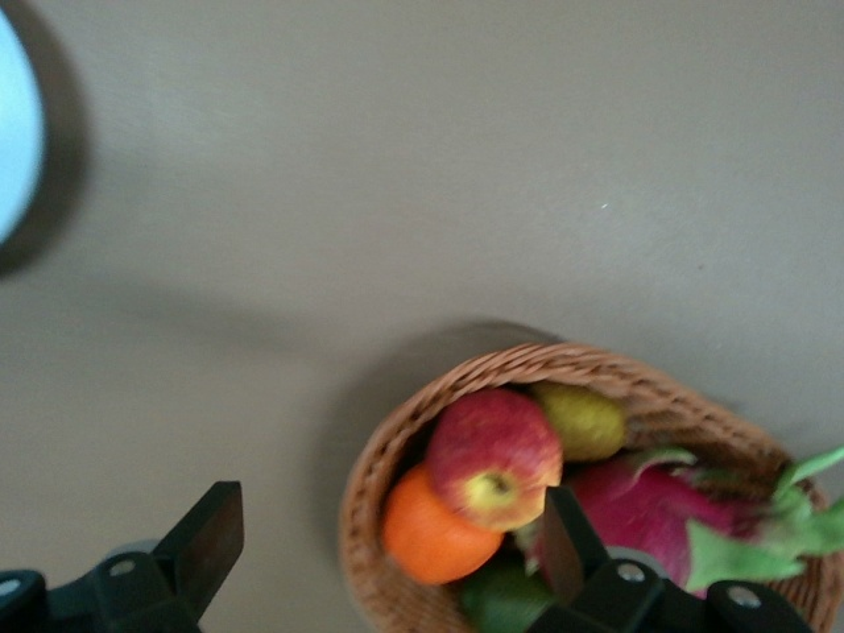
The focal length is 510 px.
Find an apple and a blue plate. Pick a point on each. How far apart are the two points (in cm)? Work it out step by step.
Apple: at (493, 455), depth ~ 25.6 cm
Blue plate: at (21, 112), depth ~ 28.4 cm
Offset in the image plane ~ 31.9 cm
Depth offset = 28.4 - 25.6 = 2.8 cm
Straight-line distance = sqrt(offset in the image plane**2 + depth offset**2) = sqrt(31.9**2 + 2.8**2) = 32.0 cm
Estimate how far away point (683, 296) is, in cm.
35.2
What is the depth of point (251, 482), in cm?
36.1
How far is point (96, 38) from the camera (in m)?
0.293
